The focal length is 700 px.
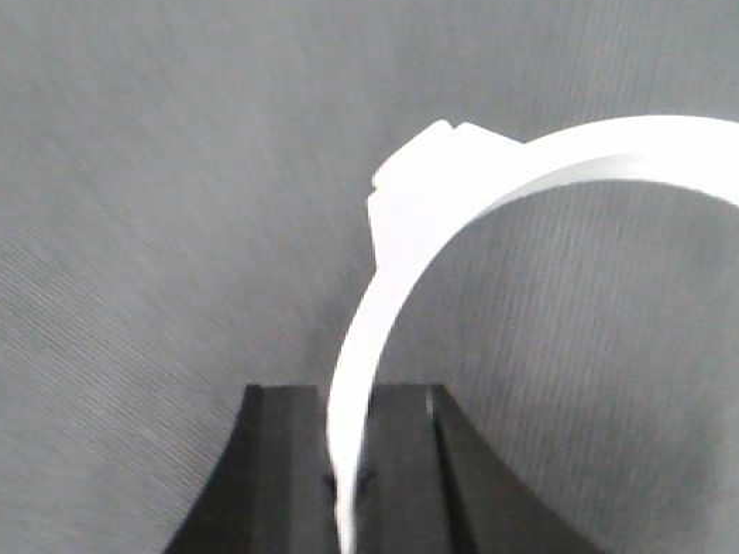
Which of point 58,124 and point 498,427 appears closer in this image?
point 498,427

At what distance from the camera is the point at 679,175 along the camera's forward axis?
0.450 feet

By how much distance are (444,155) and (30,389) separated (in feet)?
0.468

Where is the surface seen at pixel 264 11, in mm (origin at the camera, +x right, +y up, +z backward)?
(-35, 89, -229)

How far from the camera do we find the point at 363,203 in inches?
8.48

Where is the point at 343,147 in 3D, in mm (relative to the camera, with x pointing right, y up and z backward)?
(-8, 41, -220)

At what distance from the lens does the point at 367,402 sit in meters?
0.107

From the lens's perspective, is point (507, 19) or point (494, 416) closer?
point (494, 416)

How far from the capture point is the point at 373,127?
0.724 ft

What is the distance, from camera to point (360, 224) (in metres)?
0.214

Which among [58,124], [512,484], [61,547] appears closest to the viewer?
[512,484]

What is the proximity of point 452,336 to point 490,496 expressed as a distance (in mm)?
121

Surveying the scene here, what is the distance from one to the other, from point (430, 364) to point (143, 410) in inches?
3.33

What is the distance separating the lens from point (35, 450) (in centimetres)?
20.2

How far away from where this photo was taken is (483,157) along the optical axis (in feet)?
0.430

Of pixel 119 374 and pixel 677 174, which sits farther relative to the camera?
pixel 119 374

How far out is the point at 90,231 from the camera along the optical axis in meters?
0.215

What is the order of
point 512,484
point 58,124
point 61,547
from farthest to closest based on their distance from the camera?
1. point 58,124
2. point 61,547
3. point 512,484

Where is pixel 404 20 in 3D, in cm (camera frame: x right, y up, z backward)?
(1.1, 8.5, -22.8)

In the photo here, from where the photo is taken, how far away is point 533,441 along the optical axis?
0.200 metres

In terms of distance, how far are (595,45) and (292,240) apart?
0.377 ft

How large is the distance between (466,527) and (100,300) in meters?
0.160

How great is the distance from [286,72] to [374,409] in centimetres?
15.0
